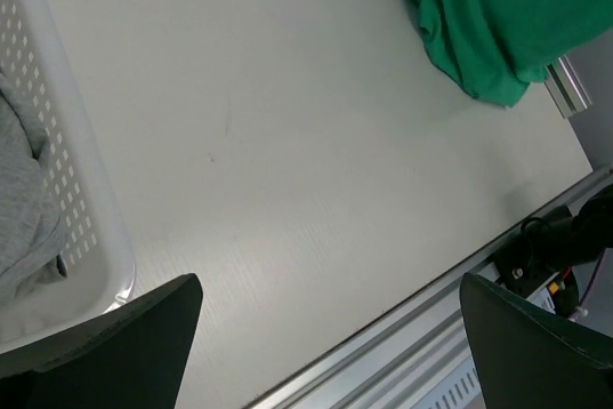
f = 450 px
<question>How far am I from the white basket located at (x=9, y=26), measured at the fingertips?
A. 0.507 metres
B. 0.261 metres</question>
<answer>B</answer>
<question>How should I move, left or right, to get my gripper in line with the grey garment located at (x=15, y=232)?
A. left
B. right</question>
<answer>A</answer>
<question>Quick check: fingertips to the grey garment located at (x=15, y=232), along the approach axis, how far?
A. 0.058 metres
B. 0.035 metres</question>
<answer>A</answer>
